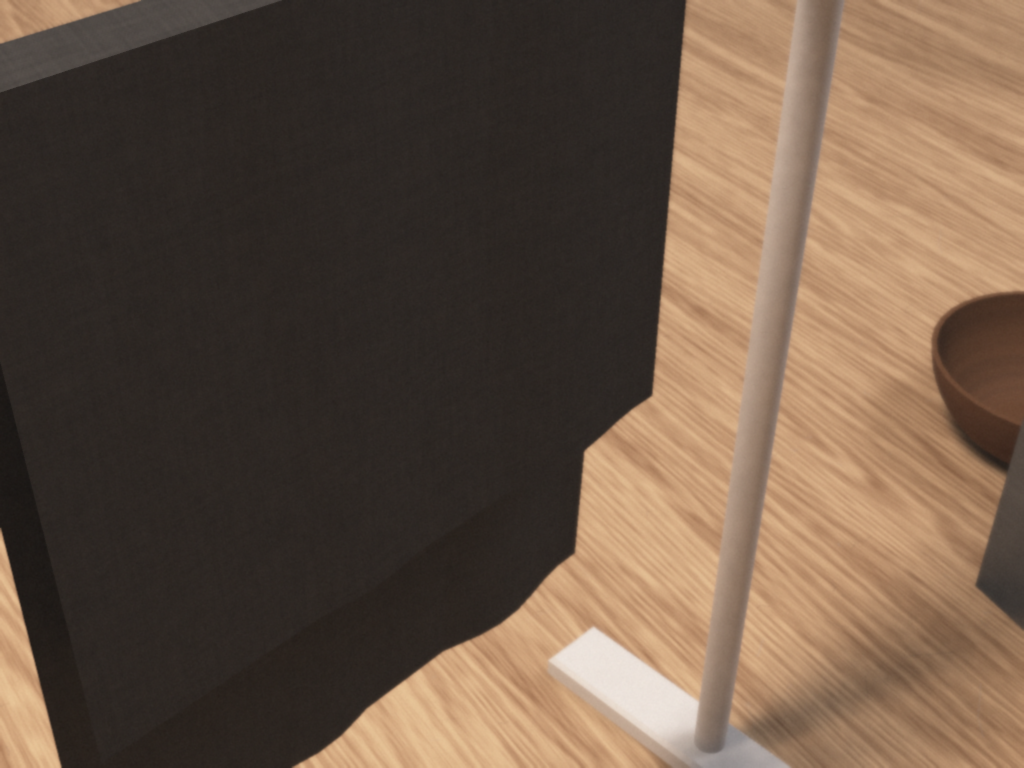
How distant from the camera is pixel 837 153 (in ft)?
3.506

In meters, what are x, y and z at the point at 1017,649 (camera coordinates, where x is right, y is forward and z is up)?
(0.234, 0.678, -0.123)

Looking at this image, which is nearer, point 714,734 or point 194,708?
point 194,708

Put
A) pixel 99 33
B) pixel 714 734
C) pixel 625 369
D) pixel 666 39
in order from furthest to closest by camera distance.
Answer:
pixel 714 734 → pixel 625 369 → pixel 666 39 → pixel 99 33

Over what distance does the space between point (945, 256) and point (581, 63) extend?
2.202ft

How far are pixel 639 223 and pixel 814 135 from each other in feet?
0.280

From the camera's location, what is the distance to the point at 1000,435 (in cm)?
74.2

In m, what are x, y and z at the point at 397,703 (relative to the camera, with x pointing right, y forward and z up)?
(-0.051, 0.645, -0.141)

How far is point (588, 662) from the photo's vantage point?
65.0 cm

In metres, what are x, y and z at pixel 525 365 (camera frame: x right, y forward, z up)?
(0.003, 0.376, 0.005)

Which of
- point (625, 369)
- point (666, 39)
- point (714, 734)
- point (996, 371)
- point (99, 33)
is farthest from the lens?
point (996, 371)

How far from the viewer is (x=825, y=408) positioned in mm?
822

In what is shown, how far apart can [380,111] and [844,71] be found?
951 millimetres

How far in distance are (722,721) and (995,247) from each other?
49.1 cm

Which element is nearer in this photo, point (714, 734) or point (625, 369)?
point (625, 369)

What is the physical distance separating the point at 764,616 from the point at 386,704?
7.23 inches

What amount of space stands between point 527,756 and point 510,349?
30.4cm

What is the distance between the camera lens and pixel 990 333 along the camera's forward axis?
2.722 ft

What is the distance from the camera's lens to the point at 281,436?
0.321m

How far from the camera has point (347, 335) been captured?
1.053 feet

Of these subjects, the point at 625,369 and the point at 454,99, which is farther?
the point at 625,369

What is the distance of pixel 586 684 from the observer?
0.641m

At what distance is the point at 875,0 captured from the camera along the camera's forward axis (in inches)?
51.33
